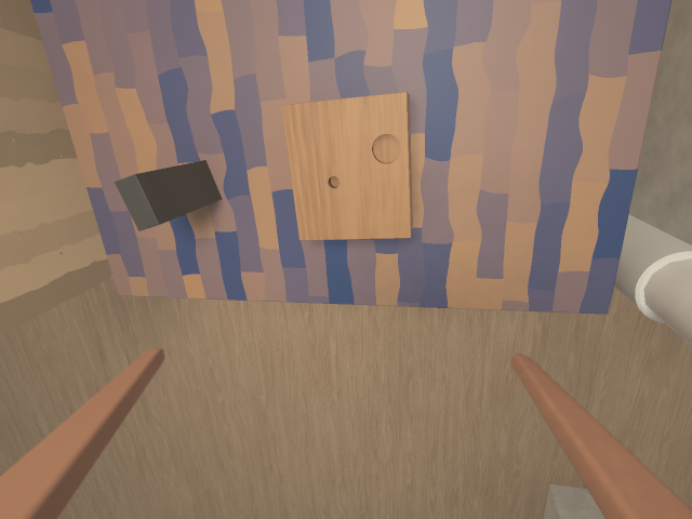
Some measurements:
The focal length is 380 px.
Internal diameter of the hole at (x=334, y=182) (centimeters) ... 1.3
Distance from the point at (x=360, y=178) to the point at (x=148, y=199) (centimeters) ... 22.2
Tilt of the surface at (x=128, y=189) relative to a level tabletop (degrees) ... 0
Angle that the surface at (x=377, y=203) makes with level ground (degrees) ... 0
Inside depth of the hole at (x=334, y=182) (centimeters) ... 1.2
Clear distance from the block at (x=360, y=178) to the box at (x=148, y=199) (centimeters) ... 12.6
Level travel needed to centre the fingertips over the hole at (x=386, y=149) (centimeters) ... 3.8
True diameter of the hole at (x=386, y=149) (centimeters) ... 3.0
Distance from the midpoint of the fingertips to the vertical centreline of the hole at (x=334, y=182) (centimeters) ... 7.6
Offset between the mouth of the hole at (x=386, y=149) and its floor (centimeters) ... 1.0
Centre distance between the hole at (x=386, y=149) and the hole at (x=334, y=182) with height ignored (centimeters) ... 6.7
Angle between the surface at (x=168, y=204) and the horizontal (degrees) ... 90
